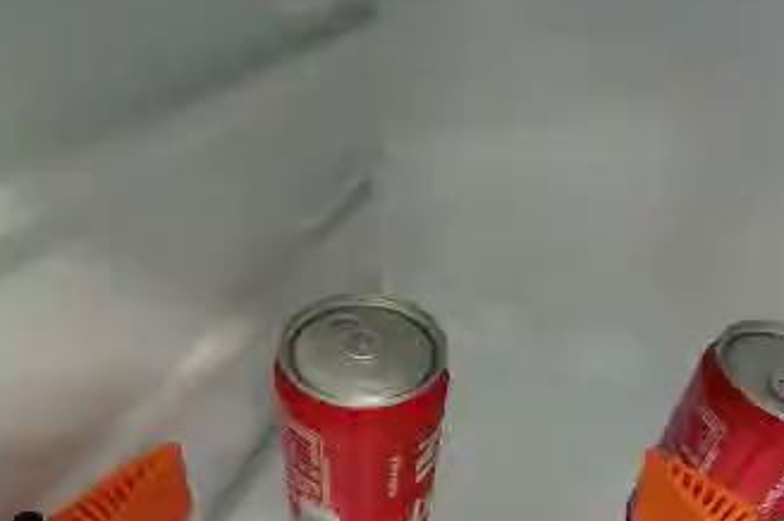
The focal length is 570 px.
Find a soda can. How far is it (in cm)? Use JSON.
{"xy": [362, 457], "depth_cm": 17.7}
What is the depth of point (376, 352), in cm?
18.0
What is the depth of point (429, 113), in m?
0.317
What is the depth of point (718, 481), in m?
0.197
